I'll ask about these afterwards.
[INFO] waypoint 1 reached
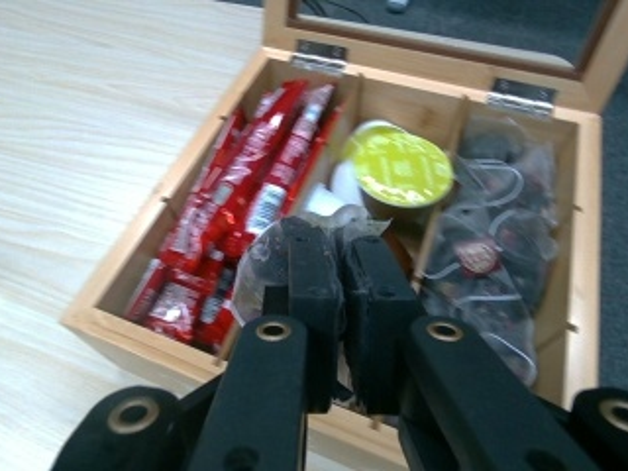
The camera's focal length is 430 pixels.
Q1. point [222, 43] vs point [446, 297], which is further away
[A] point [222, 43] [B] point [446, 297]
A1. A

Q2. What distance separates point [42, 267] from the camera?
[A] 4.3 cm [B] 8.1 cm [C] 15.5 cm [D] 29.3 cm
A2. D

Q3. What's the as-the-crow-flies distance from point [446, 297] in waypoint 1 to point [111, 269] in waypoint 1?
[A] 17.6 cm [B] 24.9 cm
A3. A

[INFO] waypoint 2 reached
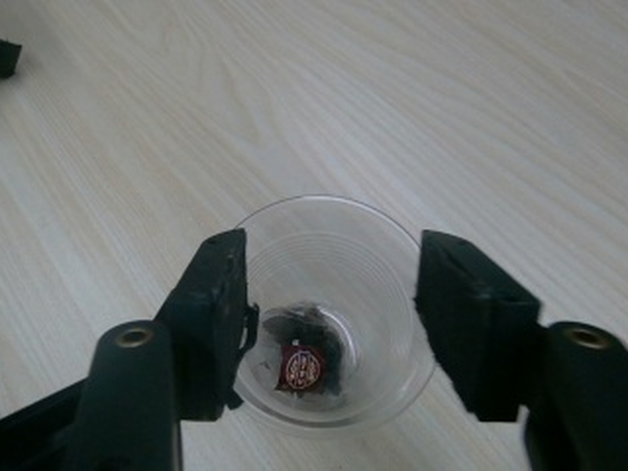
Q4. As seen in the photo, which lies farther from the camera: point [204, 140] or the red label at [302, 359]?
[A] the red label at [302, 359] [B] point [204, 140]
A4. B

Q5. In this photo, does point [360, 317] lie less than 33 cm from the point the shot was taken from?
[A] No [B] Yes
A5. B

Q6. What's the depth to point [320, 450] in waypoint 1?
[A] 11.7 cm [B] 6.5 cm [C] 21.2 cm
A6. C

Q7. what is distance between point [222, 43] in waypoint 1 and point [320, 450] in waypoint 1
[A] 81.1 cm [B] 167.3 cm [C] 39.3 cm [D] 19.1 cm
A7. C

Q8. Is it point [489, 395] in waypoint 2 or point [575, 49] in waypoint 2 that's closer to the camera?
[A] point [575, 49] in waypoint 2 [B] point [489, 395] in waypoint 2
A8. B

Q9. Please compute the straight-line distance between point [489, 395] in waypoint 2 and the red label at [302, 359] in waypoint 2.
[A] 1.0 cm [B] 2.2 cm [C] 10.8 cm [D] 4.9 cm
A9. C

